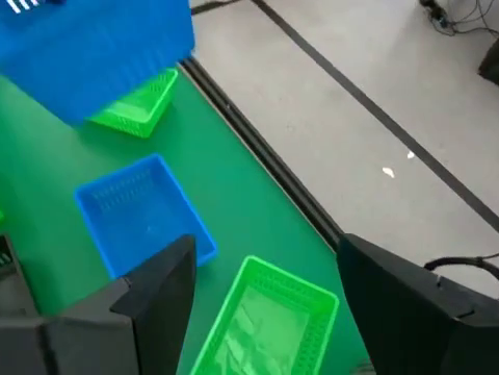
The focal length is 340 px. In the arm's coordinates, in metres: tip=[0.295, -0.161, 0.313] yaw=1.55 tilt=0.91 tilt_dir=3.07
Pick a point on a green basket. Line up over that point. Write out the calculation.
Green basket: pixel (268, 338)
Spot straight below the gripper: (224, 351)
Error right in the image ≈ 0.052 m
Error up in the image ≈ 0.015 m
Image right, in the arm's axes = (cos(yaw), sin(yaw)) = (cos(1.55), sin(1.55)) = (0.021, 1.000)
Image up, in the arm's axes = (-sin(yaw), cos(yaw)) = (-1.000, 0.021)
Move = error right × image right + error up × image up = 0.052 × (0.021, 1.000) + 0.015 × (-1.000, 0.021) = (-0.014, 0.052) m
Target = tip + move = (0.295, -0.161) + (-0.014, 0.052) = (0.281, -0.109) m
Length of the move = √((-0.014)² + 0.052²) = 0.054 m
Lined up before moving (within 0.02 m)? 0.054 ≥ 0.02, so no
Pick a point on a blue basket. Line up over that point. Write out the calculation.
Blue basket: pixel (136, 208)
Spot straight below the gripper: (224, 351)
Error right in the image ≈ -0.121 m
Error up in the image ≈ 0.169 m
Image right, in the arm's axes = (cos(yaw), sin(yaw)) = (cos(1.55), sin(1.55)) = (0.021, 1.000)
Image up, in the arm's axes = (-sin(yaw), cos(yaw)) = (-1.000, 0.021)
Move = error right × image right + error up × image up = -0.121 × (0.021, 1.000) + 0.169 × (-1.000, 0.021) = (-0.172, -0.117) m
Target = tip + move = (0.295, -0.161) + (-0.172, -0.117) = (0.123, -0.278) m
Length of the move = √((-0.172)² + (-0.117)²) = 0.208 m
Lined up before moving (within 0.02 m)? 0.208 ≥ 0.02, so no
